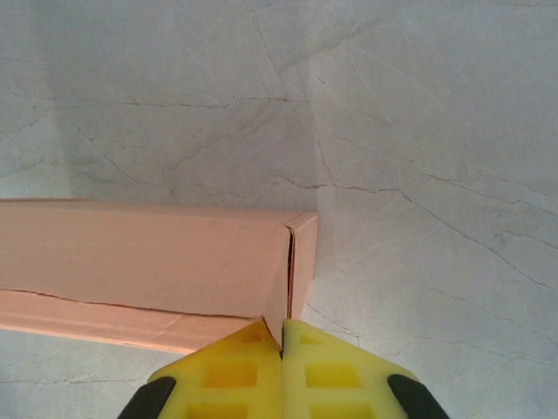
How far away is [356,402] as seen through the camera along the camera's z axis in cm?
5.7

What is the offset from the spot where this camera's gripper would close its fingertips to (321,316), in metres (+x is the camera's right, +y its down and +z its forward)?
(0.025, 0.026, 0.106)

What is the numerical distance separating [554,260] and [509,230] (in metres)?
0.026

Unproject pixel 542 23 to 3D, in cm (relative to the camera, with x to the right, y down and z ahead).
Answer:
(13.9, -9.8, 17.7)

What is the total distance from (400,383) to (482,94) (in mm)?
178

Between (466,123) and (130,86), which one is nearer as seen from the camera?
(466,123)

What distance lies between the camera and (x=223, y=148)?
20.8 cm

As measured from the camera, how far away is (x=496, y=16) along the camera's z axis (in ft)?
0.594

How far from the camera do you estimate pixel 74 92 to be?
22.6 cm

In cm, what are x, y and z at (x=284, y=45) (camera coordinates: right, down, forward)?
(0.6, -9.7, 20.1)

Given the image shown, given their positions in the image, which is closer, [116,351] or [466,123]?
[466,123]

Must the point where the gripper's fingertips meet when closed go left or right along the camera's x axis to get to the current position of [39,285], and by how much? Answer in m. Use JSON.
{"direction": "left", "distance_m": 0.080}

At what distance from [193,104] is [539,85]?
0.628 ft

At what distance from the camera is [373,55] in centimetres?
19.2

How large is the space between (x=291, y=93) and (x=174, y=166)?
0.084 metres

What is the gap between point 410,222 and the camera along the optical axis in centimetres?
19.0

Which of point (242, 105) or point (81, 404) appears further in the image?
point (81, 404)

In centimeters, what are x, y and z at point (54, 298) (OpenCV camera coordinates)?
(-7.1, 2.8, 11.0)

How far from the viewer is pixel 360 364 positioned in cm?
6.7

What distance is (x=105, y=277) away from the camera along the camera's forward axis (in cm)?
11.5

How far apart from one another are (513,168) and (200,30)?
0.197 metres

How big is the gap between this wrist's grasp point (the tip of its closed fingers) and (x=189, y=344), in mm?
29

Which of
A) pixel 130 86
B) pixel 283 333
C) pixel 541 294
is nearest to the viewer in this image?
pixel 283 333

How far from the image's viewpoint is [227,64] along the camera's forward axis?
0.680 feet

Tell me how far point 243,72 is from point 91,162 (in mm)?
116

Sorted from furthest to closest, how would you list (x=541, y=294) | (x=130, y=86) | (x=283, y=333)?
(x=130, y=86) > (x=541, y=294) > (x=283, y=333)

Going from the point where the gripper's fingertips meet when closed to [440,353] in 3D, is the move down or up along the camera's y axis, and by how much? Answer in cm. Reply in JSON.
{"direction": "down", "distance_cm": 4.4}
